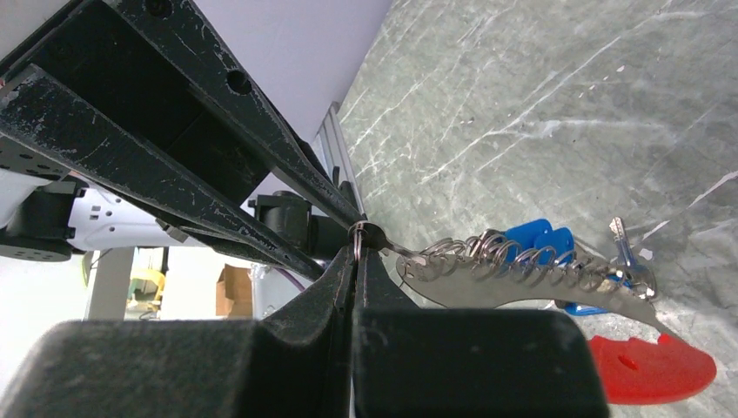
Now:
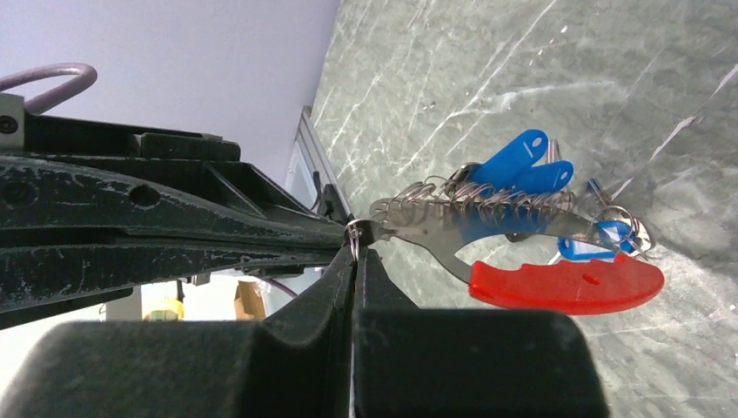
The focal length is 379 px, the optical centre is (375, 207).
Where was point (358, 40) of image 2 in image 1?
[403, 47]
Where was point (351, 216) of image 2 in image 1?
[363, 216]
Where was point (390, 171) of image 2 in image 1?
[414, 178]
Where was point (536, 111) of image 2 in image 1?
[578, 143]
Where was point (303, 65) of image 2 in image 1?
[341, 62]
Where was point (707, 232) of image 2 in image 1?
[736, 283]
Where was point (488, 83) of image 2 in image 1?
[533, 108]
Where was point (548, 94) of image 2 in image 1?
[594, 128]
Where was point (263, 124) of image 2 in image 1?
[290, 111]
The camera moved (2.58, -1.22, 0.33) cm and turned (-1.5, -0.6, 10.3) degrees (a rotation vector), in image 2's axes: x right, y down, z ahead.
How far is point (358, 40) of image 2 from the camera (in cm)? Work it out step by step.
In image 1: (403, 47)
Lens distortion: small
Corrected for the turn = (403, 47) rotated by (1.5, 0.6, -10.3) degrees = (377, 32)
Shift in x = 377 − 358 = 19 px
Pixels from centre = 377 − 375 = 2 px
Depth = (focal length × move right − pixels from centre × move ahead) / shift = (379 × 2.58 − 2 × 0.33) / 19 = (977.82 − 0.66) / 19 = 977.16 / 19 = 51.4 cm
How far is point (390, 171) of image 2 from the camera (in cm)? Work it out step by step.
In image 1: (414, 178)
Lens distortion: small
Corrected for the turn = (414, 178) rotated by (1.5, 0.6, -10.3) degrees = (411, 161)
Shift in x = 411 − 390 = 21 px
Pixels from centre = 411 − 375 = 36 px
Depth = (focal length × move right − pixels from centre × move ahead) / shift = (379 × 2.58 − 36 × 0.33) / 21 = (977.82 − 11.88) / 21 = 965.94 / 21 = 46.0 cm
